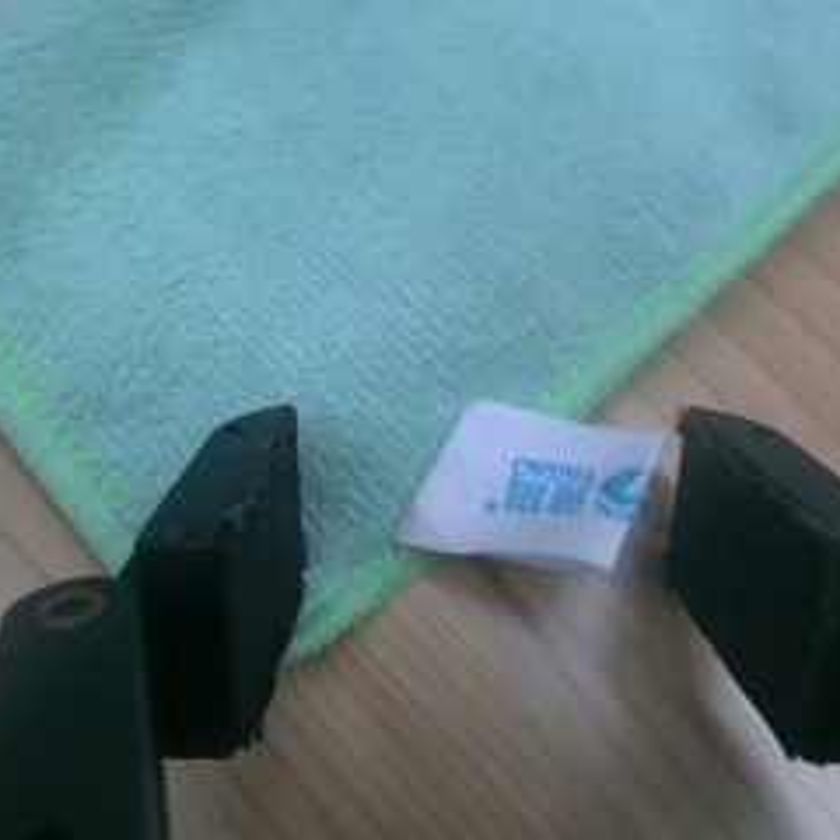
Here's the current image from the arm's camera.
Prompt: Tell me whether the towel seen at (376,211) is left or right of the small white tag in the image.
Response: left

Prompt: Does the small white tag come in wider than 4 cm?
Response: no

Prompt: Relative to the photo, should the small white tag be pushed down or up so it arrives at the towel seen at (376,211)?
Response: up

